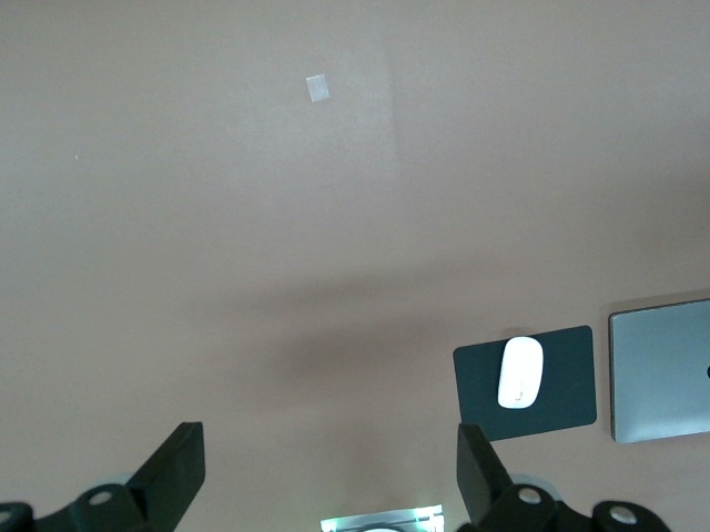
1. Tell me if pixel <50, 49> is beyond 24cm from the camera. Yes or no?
yes
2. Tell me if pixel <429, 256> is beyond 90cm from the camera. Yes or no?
no
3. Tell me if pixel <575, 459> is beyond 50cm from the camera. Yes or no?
yes
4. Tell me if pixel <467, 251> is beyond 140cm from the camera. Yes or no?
no
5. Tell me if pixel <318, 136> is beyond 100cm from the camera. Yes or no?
no
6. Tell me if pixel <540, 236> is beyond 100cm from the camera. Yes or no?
no
